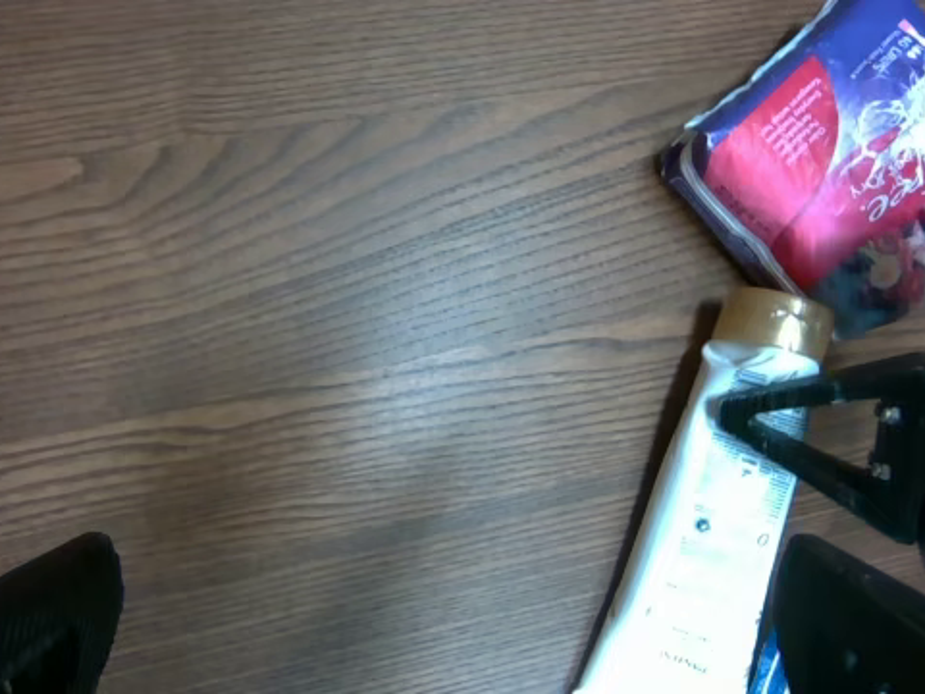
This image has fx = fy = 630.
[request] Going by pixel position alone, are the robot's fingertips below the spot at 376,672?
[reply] No.
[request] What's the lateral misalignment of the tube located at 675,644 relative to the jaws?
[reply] 10.8 cm to the right.
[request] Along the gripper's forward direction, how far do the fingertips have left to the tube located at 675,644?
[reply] 12.3 cm.
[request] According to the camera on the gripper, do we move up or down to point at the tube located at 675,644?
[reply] Down.
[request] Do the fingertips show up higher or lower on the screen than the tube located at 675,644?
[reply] Higher.
